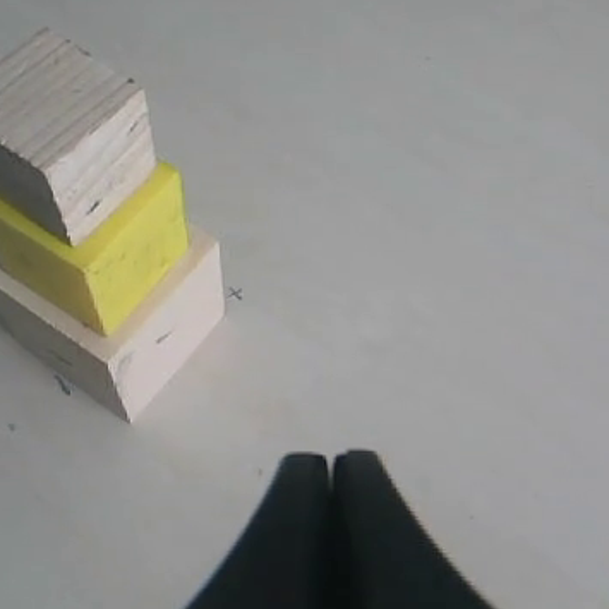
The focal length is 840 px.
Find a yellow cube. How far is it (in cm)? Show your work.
Position in the image: (100, 278)
Edges: (1, 267), (187, 242)
Size in the image = √((187 − 1)² + (267 − 242)²) = 188 px
Physical size ≈ 8.3 cm
Distance = focal length × physical size ÷ size in the image = 840 × 8.3 ÷ 188 = 37.1 cm
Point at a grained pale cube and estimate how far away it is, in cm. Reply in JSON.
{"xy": [54, 126], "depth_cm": 30.1}
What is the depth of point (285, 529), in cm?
9.2
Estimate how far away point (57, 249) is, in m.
0.333
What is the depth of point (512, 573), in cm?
42.0
